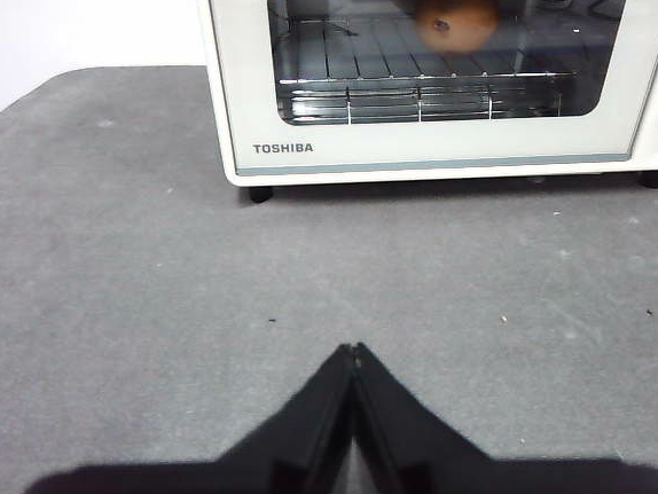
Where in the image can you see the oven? (x=435, y=153)
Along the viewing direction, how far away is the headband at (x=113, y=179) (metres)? Not visible
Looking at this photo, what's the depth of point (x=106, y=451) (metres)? 0.235
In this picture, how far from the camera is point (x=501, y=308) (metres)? 0.298
